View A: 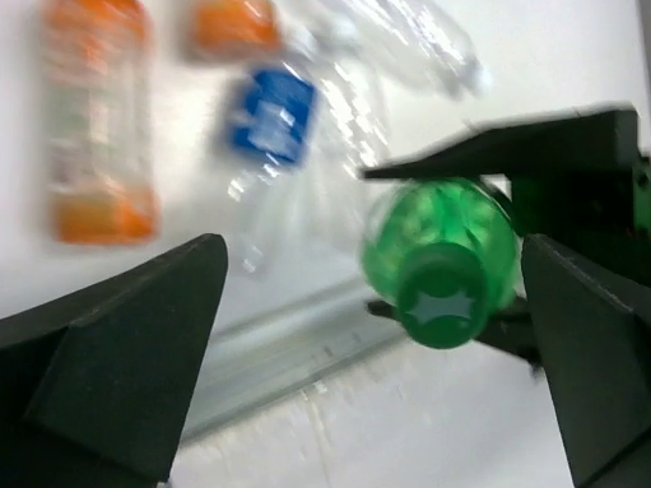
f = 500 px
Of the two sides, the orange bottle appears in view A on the left.
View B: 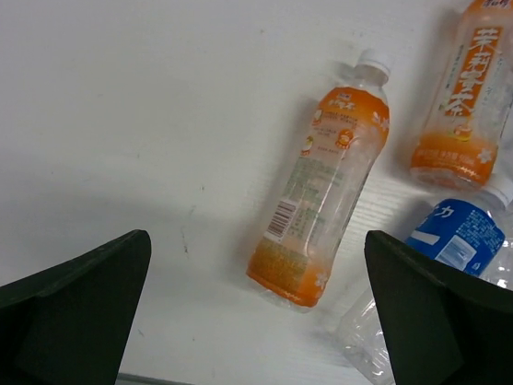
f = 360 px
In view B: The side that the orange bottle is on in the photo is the right.
